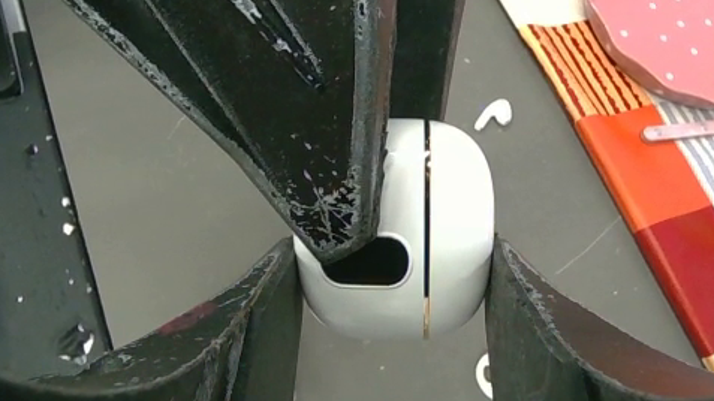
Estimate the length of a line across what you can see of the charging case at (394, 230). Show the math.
Real size ≈ 4.9 cm
Edge pixels: (394, 118), (394, 338)
Apparent size = 338 - 118 = 220 px
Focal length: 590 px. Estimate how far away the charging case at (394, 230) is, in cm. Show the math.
Distance from the camera = focal length × real size / apparent size = 590 × 4.9 / 220 = 13.1 cm
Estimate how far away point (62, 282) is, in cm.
31.8
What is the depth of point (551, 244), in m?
0.402
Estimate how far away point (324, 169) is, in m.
0.108
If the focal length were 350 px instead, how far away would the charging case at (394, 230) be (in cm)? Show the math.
Distance from the camera = focal length × real size / apparent size = 350 × 4.9 / 220 = 7.8 cm
